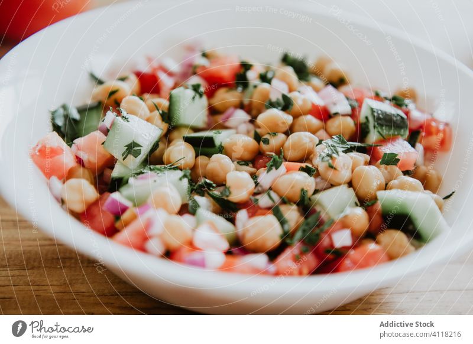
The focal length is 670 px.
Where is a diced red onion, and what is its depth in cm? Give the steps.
Position in the image: (209, 238)
Edges: (194, 231), (229, 247)
Size in the image = sqrt((229 - 194)**2 + (247 - 231)**2) = 38 px
Actual size ~ 1.0 cm
Distance = focal length * actual size / size in the image = 670 * 1.0 / 38 = 17.6 cm
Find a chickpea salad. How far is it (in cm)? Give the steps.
Position in the image: (249, 166)
Edges: (33, 148), (441, 178)
Size in the image = sqrt((441 - 33)**2 + (178 - 148)**2) = 409 px
Actual size ~ 12.1 cm
Distance = focal length * actual size / size in the image = 670 * 12.1 / 409 = 19.8 cm
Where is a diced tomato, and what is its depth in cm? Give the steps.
Position in the image: (363, 258)
Edges: (337, 266), (385, 251)
Size in the image = sqrt((385 - 337)**2 + (266 - 251)**2) = 50 px
Actual size ~ 1.4 cm
Distance = focal length * actual size / size in the image = 670 * 1.4 / 50 = 18.8 cm
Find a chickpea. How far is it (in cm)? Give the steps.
Position in the image: (294, 185)
Edges: (272, 188), (314, 182)
Size in the image = sqrt((314 - 272)**2 + (188 - 182)**2) = 42 px
Actual size ~ 1.2 cm
Distance = focal length * actual size / size in the image = 670 * 1.2 / 42 = 19.1 cm
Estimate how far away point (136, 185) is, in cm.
18.7
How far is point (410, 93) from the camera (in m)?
0.24
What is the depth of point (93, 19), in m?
0.23
